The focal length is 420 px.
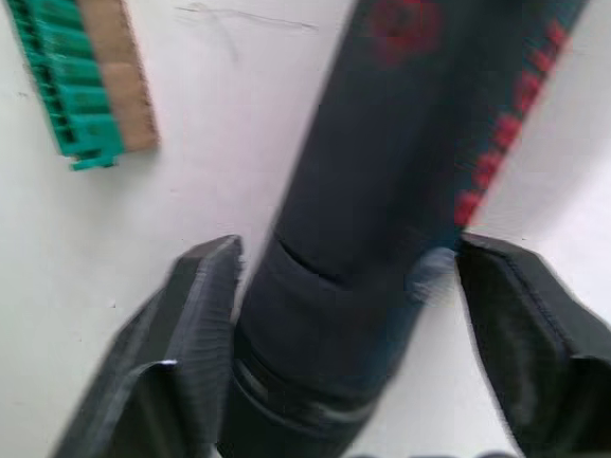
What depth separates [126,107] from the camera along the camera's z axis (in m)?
0.109

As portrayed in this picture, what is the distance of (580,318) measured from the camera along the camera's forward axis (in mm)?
64

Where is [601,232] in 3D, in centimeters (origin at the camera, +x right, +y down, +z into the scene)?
(6.9, 0.1, 9.3)

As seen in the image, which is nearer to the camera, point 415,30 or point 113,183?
point 415,30

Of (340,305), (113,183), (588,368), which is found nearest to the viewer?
(588,368)

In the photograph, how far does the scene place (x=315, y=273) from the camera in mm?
87

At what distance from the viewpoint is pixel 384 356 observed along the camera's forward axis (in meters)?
0.095

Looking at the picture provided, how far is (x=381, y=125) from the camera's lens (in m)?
0.074

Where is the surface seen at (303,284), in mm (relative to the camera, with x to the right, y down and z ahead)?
(0, 12, 89)

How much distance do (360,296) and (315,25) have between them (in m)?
0.062

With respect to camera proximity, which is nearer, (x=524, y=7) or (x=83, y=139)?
(x=524, y=7)

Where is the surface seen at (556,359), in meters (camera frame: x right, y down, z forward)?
(0.038, 0.020, 0.061)

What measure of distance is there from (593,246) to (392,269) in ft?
0.172

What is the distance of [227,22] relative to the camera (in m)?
0.099

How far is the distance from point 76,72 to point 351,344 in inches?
3.61

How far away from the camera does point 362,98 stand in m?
0.076

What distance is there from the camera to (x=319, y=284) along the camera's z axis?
0.287 ft

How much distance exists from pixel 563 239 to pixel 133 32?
119 mm

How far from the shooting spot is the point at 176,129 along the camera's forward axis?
0.111 m

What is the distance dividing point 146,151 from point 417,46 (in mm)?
79

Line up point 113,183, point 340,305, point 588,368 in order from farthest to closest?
point 113,183
point 340,305
point 588,368

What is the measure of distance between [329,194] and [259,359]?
43 millimetres
